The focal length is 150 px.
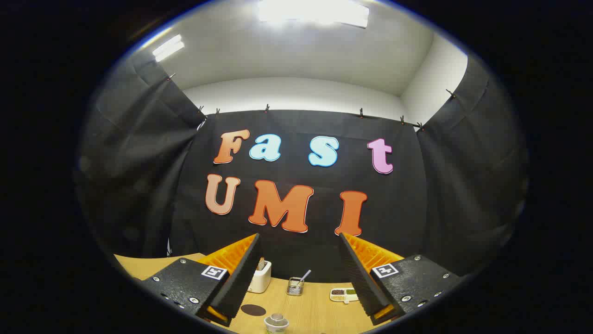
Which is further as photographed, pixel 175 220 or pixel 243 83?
pixel 243 83

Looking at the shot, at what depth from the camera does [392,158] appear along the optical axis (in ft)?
2.919

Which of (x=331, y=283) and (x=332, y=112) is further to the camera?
(x=332, y=112)

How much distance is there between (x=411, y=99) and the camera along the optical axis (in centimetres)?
166.7

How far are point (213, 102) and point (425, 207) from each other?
10.377 ft

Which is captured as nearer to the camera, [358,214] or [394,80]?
[358,214]

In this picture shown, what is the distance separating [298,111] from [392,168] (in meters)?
0.884

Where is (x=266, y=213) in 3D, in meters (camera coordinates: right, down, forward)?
(-0.196, 0.272, 0.839)

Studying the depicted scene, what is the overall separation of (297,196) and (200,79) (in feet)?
11.432

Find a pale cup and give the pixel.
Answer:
(276,324)

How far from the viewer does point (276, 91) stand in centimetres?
204.3

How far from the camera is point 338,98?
6.405 ft

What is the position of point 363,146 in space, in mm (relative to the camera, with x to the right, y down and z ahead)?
(425, -204, 952)

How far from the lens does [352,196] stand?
82.3 cm

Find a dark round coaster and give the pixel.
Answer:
[253, 310]

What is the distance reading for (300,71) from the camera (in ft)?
6.629

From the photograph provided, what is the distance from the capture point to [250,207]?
870 mm

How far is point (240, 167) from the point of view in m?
1.006

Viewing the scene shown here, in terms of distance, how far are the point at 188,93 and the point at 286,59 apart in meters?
2.494
